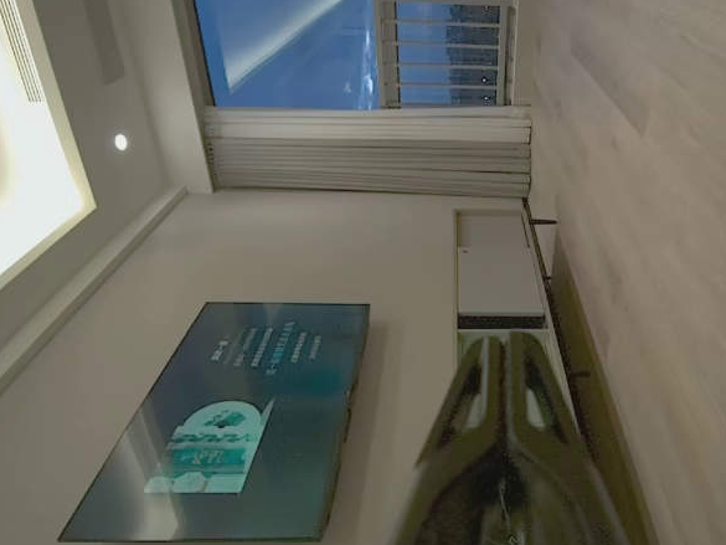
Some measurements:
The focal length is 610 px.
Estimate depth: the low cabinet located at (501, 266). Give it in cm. 239
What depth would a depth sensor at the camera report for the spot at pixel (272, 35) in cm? 407
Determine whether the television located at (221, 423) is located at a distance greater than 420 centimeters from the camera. Nope.
